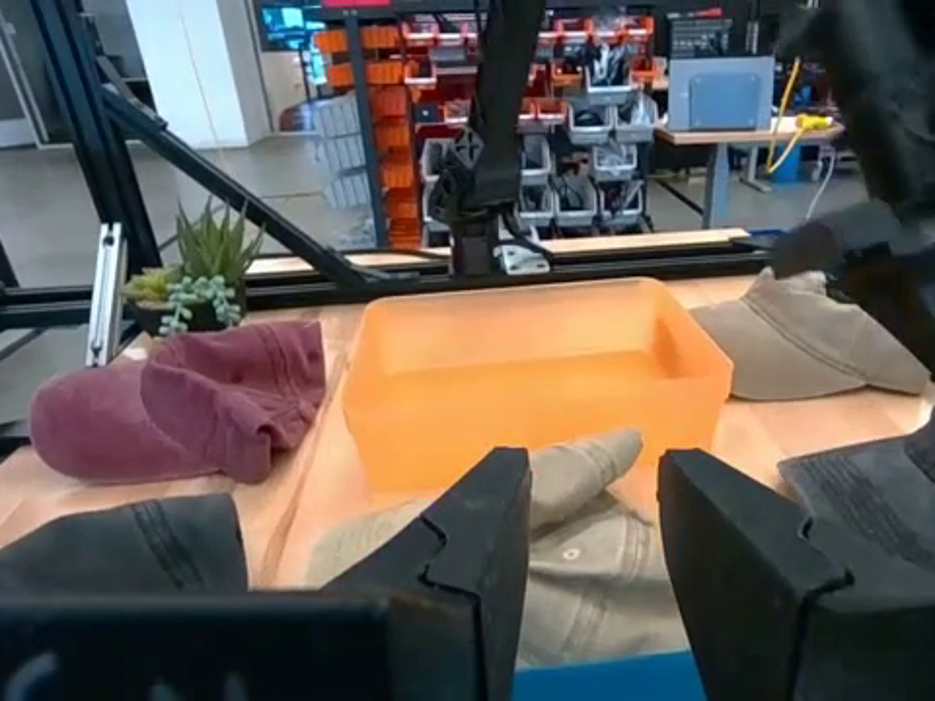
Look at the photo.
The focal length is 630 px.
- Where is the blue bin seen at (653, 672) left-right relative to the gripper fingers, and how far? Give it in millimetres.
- 33 millimetres right
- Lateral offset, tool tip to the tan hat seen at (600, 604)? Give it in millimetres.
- 19 millimetres right
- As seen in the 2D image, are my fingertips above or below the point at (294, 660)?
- Above
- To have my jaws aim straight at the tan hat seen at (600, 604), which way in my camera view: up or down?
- Down
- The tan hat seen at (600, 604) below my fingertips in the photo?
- Yes
